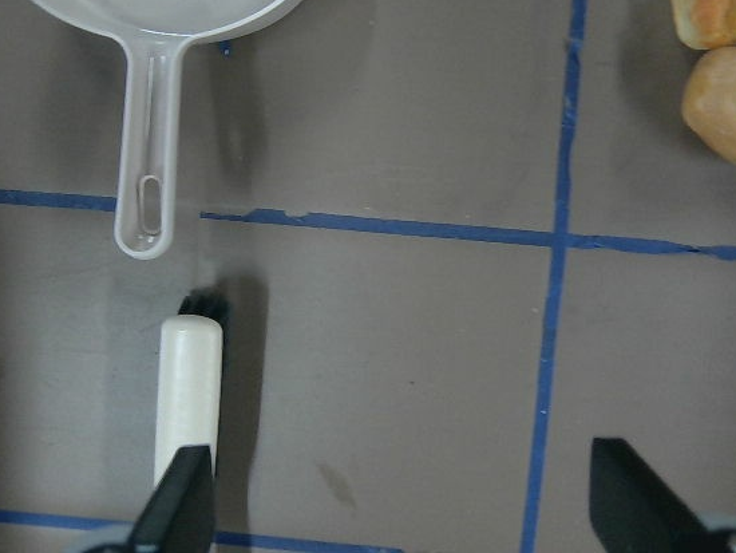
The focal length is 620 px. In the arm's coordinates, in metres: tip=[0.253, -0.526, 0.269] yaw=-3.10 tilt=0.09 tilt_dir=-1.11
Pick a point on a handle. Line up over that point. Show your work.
Handle: at (153, 87)
Where the gripper would land: (384, 303)
Offset right in the picture ~ -0.134 m
Offset up in the picture ~ 0.140 m
Picture right, in the arm's axes = (cos(yaw), sin(yaw)) = (cos(-3.10), sin(-3.10)) = (-0.999, -0.042)
Picture up, in the arm's axes = (-sin(yaw), cos(yaw)) = (0.042, -0.999)
Move = offset right * picture right + offset up * picture up = -0.134 * (-0.999, -0.042) + 0.140 * (0.042, -0.999) = (0.140, -0.134) m
Target = tip + move = (0.253, -0.526) + (0.140, -0.134) = (0.393, -0.660) m
Distance to move = sqrt(0.140**2 + (-0.134)**2) = 0.194 m
Already lined up (within 0.02 m)? 0.194 >= 0.02, so no
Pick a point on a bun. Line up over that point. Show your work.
Bun: at (724, 7)
Where the gripper would land: (384, 303)
Offset right in the picture ~ 0.209 m
Offset up in the picture ~ 0.183 m
Picture right, in the arm's axes = (cos(yaw), sin(yaw)) = (cos(-3.10), sin(-3.10)) = (-0.999, -0.042)
Picture up, in the arm's axes = (-sin(yaw), cos(yaw)) = (0.042, -0.999)
Move = offset right * picture right + offset up * picture up = 0.209 * (-0.999, -0.042) + 0.183 * (0.042, -0.999) = (-0.201, -0.192) m
Target = tip + move = (0.253, -0.526) + (-0.201, -0.192) = (0.052, -0.718) m
Distance to move = sqrt((-0.201)**2 + (-0.192)**2) = 0.278 m
Already lined up (within 0.02 m)? 0.278 >= 0.02, so no
